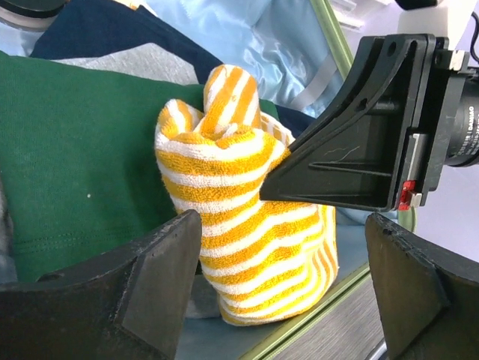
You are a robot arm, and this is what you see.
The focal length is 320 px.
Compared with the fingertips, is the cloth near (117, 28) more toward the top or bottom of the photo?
Top.
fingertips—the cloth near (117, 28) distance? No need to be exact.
26cm.
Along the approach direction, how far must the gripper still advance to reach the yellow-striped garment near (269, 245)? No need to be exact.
2cm.
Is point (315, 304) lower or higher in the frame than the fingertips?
Lower.
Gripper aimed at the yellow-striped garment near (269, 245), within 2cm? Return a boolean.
False
